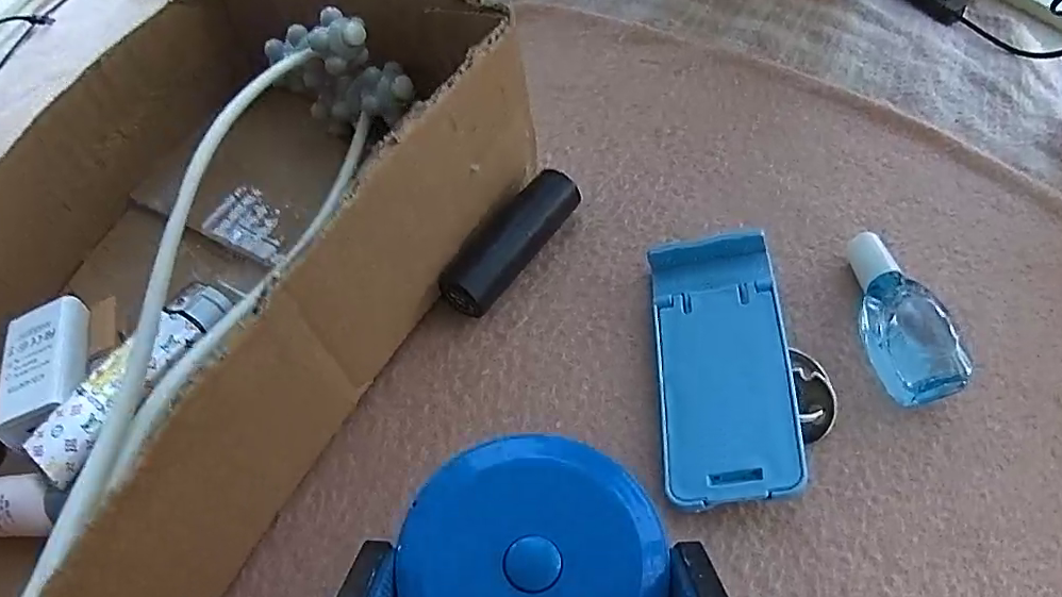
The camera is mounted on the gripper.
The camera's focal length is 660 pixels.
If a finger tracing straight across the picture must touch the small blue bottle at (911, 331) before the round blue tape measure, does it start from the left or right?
right

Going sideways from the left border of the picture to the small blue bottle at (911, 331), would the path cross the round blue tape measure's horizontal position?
yes

